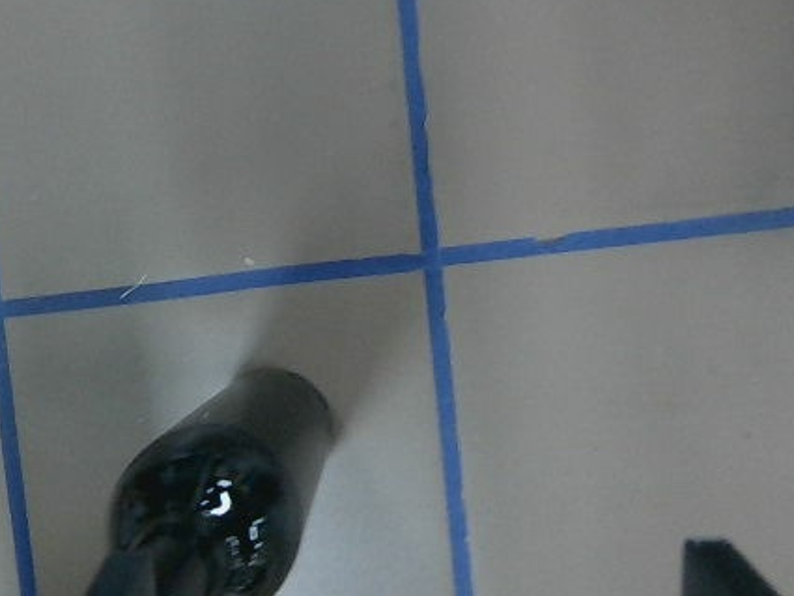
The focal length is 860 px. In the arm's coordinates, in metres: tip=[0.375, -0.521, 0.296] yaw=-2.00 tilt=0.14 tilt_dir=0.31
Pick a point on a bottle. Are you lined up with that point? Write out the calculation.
Bottle: at (223, 514)
Going straight down, the gripper lands at: (427, 361)
Gap right in the image ≈ -0.068 m
Gap up in the image ≈ -0.031 m
Image right, in the arm's axes = (cos(yaw), sin(yaw)) = (cos(-2.00), sin(-2.00)) = (-0.416, -0.909)
Image up, in the arm's axes = (-sin(yaw), cos(yaw)) = (0.909, -0.416)
Move = gap right * image right + gap up * image up = -0.068 * (-0.416, -0.909) + (-0.031) * (0.909, -0.416) = (0.000, 0.075) m
Goal = tip + move = (0.375, -0.521) + (0.000, 0.075) = (0.375, -0.446) m
Length of the move = sqrt(0.000^2 + 0.075^2) = 0.075 m
Lined up (within 0.02 m)? 0.075 >= 0.02, so no
